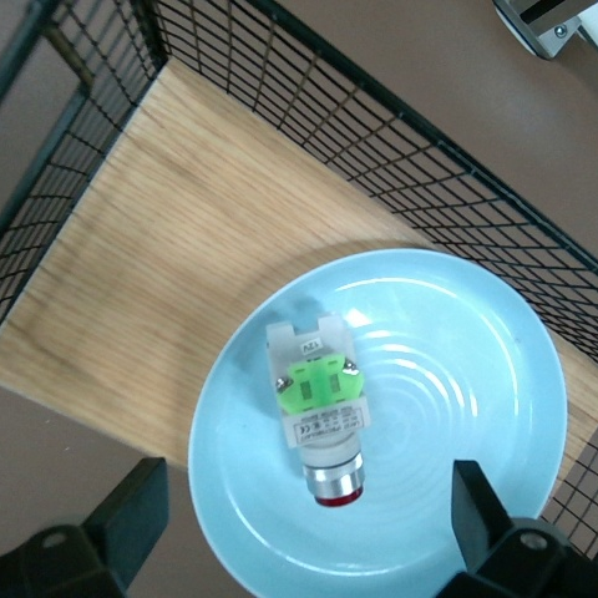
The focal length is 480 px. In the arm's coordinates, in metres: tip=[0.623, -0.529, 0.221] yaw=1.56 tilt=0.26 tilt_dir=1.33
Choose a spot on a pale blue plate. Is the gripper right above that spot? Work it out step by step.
Pale blue plate: at (474, 374)
Going straight down, the gripper lands at: (292, 441)
Error right in the picture: about 0.099 m
Error up in the picture: about 0.012 m
Picture right, in the arm's axes = (cos(yaw), sin(yaw)) = (cos(1.56), sin(1.56)) = (0.011, 1.000)
Picture up, in the arm's axes = (-sin(yaw), cos(yaw)) = (-1.000, 0.011)
Move = error right * picture right + error up * picture up = 0.099 * (0.011, 1.000) + 0.012 * (-1.000, 0.011) = (-0.011, 0.099) m
Target = tip + move = (0.623, -0.529) + (-0.011, 0.099) = (0.612, -0.430) m
Length of the move = sqrt((-0.011)^2 + 0.099^2) = 0.100 m
Lined up (within 0.02 m)? 0.100 >= 0.02, so no
